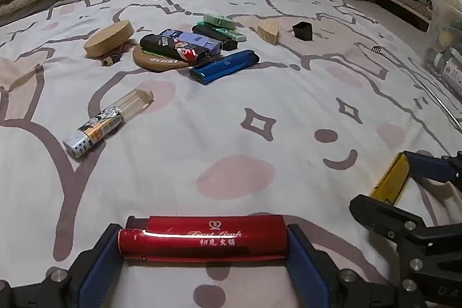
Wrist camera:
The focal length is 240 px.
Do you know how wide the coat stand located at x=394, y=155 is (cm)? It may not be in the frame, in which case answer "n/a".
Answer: n/a
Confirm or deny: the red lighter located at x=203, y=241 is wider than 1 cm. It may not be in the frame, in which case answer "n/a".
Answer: Yes.
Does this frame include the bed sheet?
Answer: Yes.
